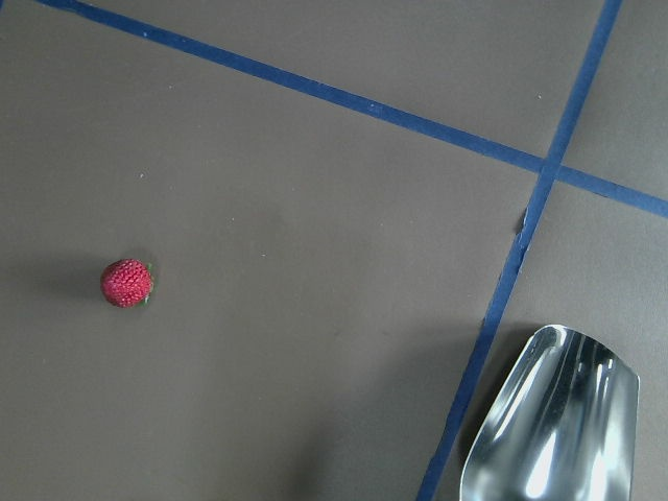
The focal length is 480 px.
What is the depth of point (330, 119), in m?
0.322
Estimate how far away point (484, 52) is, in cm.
31.3
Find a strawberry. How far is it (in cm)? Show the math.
Pixel: (126, 281)
Edge pixels: (117, 261), (135, 304)
Apparent size = sqrt((135 - 117)**2 + (304 - 261)**2) = 47 px
Physical size ~ 3.1 cm
Depth = focal length * physical size / apparent size = 480 * 3.1 / 47 = 31.7 cm
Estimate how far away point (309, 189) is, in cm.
32.4
